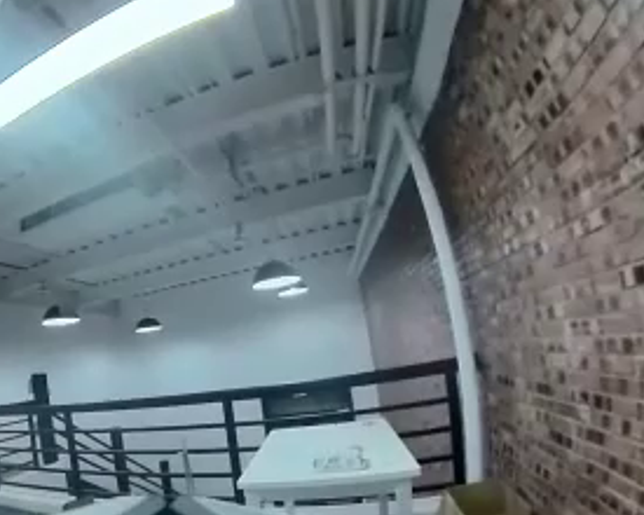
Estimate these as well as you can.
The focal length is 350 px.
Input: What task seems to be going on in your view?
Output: No clear task is visible
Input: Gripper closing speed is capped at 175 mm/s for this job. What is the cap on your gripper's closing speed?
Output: 175 mm/s
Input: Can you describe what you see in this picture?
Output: A tilted view of a high-ceilinged room shows a brick wall on the right, dark hanging lamps, a black railing and a white table with some small items on it.
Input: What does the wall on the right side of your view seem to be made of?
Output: Brick
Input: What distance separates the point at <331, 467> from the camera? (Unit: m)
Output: I'd estimate 1.15 metres.
